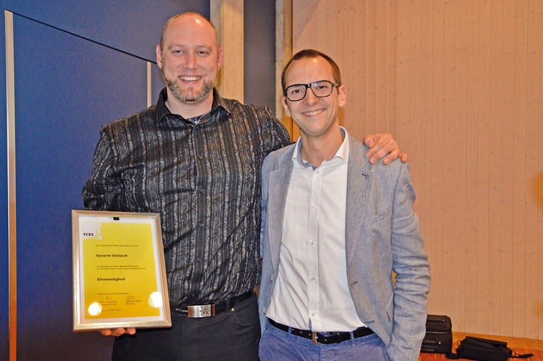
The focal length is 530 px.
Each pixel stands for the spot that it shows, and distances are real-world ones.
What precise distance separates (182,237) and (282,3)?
4601 millimetres

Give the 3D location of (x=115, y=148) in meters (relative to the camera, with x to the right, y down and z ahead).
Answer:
(-0.63, -0.13, 2.15)

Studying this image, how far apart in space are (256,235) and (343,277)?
0.47m

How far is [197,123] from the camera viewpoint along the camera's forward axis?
2211 mm

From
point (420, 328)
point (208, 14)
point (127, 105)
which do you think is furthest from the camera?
point (208, 14)

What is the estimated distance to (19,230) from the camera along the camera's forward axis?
2647 millimetres

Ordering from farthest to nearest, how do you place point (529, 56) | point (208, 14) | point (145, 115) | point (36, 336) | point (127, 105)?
point (529, 56) > point (208, 14) > point (127, 105) > point (36, 336) > point (145, 115)

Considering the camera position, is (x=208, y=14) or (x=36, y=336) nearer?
(x=36, y=336)

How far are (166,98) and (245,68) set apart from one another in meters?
3.06

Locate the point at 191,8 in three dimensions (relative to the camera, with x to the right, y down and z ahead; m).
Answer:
(-0.64, -1.38, 4.27)

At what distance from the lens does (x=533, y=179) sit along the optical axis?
5.46 meters

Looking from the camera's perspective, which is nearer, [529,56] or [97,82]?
[97,82]

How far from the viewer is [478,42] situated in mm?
5619

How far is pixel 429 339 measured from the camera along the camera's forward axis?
4915mm

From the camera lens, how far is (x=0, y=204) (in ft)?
8.23

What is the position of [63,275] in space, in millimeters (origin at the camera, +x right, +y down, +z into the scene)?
(-1155, 526, 2953)

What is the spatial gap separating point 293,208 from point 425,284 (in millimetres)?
547

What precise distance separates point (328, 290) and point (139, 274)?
0.69 metres

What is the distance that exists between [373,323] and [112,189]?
3.80 feet

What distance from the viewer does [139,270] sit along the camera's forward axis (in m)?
1.98

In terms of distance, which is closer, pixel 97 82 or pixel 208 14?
pixel 97 82

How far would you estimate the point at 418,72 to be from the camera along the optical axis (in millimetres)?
5827

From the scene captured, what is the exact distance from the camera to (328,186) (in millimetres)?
1972
